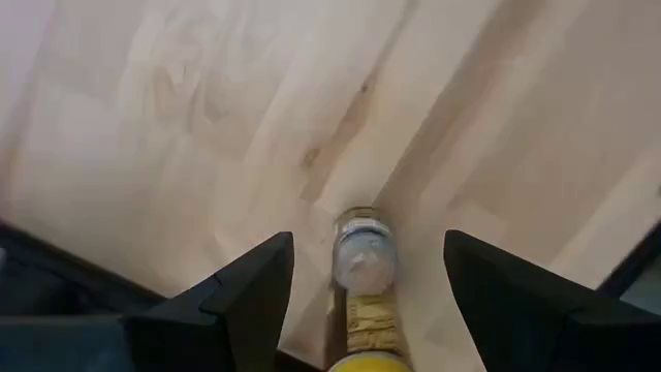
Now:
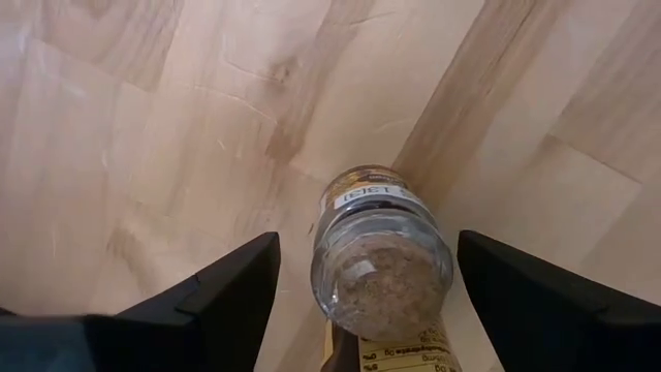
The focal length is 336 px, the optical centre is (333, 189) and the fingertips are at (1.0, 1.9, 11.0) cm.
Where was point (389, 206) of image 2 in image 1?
[372, 231]
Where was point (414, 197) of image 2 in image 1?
[385, 227]
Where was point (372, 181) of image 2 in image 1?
[363, 217]
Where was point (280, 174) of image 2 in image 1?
[309, 209]
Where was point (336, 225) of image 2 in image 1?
[343, 240]
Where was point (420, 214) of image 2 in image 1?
[387, 236]
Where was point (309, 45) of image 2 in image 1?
[327, 143]
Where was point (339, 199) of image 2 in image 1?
[342, 226]
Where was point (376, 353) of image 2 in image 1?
[356, 303]
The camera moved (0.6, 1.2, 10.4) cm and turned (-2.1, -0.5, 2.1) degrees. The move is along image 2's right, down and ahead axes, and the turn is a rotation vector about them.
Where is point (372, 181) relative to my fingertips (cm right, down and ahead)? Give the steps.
In image 1: (363, 217)
Lens distortion: small
With the camera's turn undone = (363, 217) rotated by (2.1, 0.5, -2.1) degrees = (367, 203)
Disparity in y = 203 − 181 = 22 px
Pixels from centre = 203 − 189 = 14 px
Depth = (focal length × move down − pixels from centre × move ahead) / disparity = (336 × 1.2 − 14 × 10.4) / 22 = (403.2 − 145.6) / 22 = 257.6 / 22 = 11.7 cm
Right of the camera = (x − centre x) × depth / focal length = (372 − 333) × 11.7 / 336 = 1.4 cm
Down from the camera = (y − centre y) × depth / focal length = (181 − 189) × 11.7 / 336 = -0.3 cm
From the fingertips = (right, down, depth) − fingertips = (1.4, -0.3, 11.7) − (1.0, 1.9, 11.0) = (0.4, -2.2, 0.7) cm
Between the fingers? maybe
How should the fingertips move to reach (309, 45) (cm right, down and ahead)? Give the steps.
In image 1: (327, 143)
Lens distortion: small
With the camera's turn undone = (327, 143) rotated by (2.1, 0.5, -2.1) degrees = (328, 131)
Disparity in y = 131 − 45 = 86 px
Pixels from centre = 131 − 189 = -58 px
Depth = (focal length × move down − pixels from centre × move ahead) / disparity = (336 × 1.2 − (-58) × 10.4) / 86 = (403.2 − (-603.2)) / 86 = 1006.4 / 86 = 11.7 cm
Right of the camera = (x − centre x) × depth / focal length = (309 − 333) × 11.7 / 336 = -0.8 cm
Down from the camera = (y − centre y) × depth / focal length = (45 − 189) × 11.7 / 336 = -5.0 cm
From the fingertips = (right, down, depth) − fingertips = (-0.8, -5.0, 11.7) − (1.0, 1.9, 11.0) = (-1.8, -6.9, 0.7) cm
Between the fingers? no
